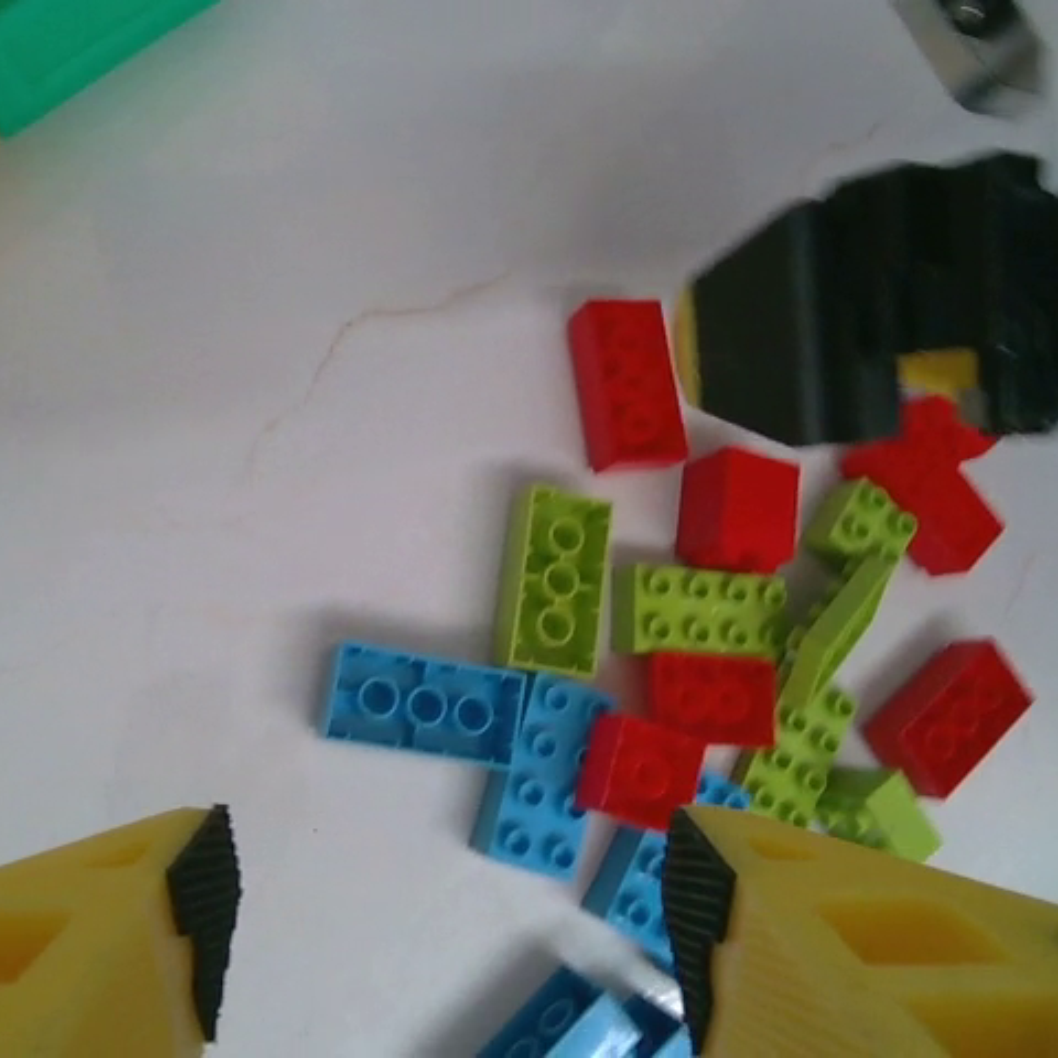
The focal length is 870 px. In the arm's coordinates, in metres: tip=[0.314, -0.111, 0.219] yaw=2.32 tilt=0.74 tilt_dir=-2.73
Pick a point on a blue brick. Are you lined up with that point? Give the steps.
Blue brick: pixel (395, 699)
Going straight down, the gripper lands at: (269, 776)
Gap right in the image ≈ 0.037 m
Gap up in the image ≈ 0.024 m
Image right, in the arm's axes = (cos(yaw), sin(yaw)) = (cos(2.32), sin(2.32)) = (-0.681, 0.732)
Image up, in the arm's axes = (-sin(yaw), cos(yaw)) = (-0.732, -0.681)
Move = gap right × image right + gap up × image up = 0.037 × (-0.681, 0.732) + 0.024 × (-0.732, -0.681) = (-0.043, 0.011) m
Goal = tip + move = (0.314, -0.111) + (-0.043, 0.011) = (0.271, -0.100) m
Distance to move = √((-0.043)² + 0.011²) = 0.044 m
Lined up (within 0.02 m)? 0.044 ≥ 0.02, so no
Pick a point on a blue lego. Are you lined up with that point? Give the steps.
Blue lego: pixel (624, 893)
Going straight down, the gripper lands at: (269, 776)
Gap right in the image ≈ 0.117 m
Gap up in the image ≈ -0.040 m
Image right, in the arm's axes = (cos(yaw), sin(yaw)) = (cos(2.32), sin(2.32)) = (-0.681, 0.732)
Image up, in the arm's axes = (-sin(yaw), cos(yaw)) = (-0.732, -0.681)
Move = gap right × image right + gap up × image up = 0.117 × (-0.681, 0.732) + (-0.040) × (-0.732, -0.681) = (-0.050, 0.113) m
Goal = tip + move = (0.314, -0.111) + (-0.050, 0.113) = (0.264, 0.002) m
Distance to move = √((-0.050)² + 0.113²) = 0.124 m
Lined up (within 0.02 m)? 0.124 ≥ 0.02, so no
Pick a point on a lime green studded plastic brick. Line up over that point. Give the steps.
Lime green studded plastic brick: pixel (556, 541)
Going straight down, the gripper lands at: (269, 776)
Gap right in the image ≈ 0.098 m
Gap up in the image ≈ 0.081 m
Image right, in the arm's axes = (cos(yaw), sin(yaw)) = (cos(2.32), sin(2.32)) = (-0.681, 0.732)
Image up, in the arm's axes = (-sin(yaw), cos(yaw)) = (-0.732, -0.681)
Move = gap right × image right + gap up × image up = 0.098 × (-0.681, 0.732) + 0.081 × (-0.732, -0.681) = (-0.126, 0.017) m
Goal = tip + move = (0.314, -0.111) + (-0.126, 0.017) = (0.188, -0.094) m
Distance to move = √((-0.126)² + 0.017²) = 0.127 m
Lined up before moving (within 0.02 m)? 0.127 ≥ 0.02, so no
